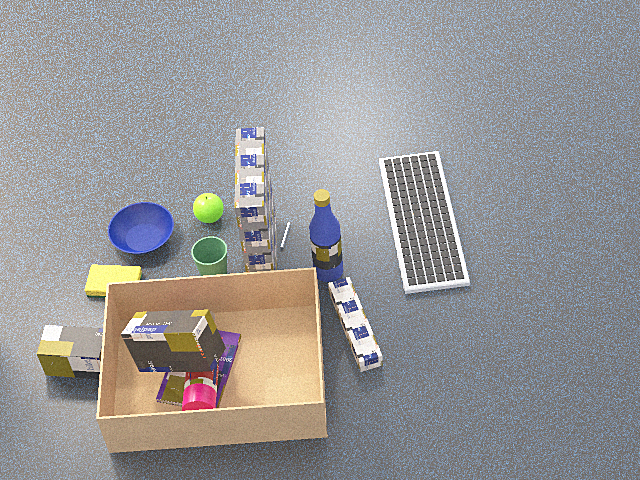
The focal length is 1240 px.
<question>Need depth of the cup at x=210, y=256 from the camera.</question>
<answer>Approximately 2.5 meters</answer>
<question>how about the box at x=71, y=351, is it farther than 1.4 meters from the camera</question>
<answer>Yep</answer>
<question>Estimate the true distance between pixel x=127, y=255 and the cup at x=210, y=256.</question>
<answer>Approximately 0.2 meters</answer>
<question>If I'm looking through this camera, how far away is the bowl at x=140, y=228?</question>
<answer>Approximately 2.6 meters</answer>
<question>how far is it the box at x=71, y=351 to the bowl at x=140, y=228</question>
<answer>Approximately 0.4 meters</answer>
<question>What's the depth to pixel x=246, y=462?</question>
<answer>Approximately 2.2 meters</answer>
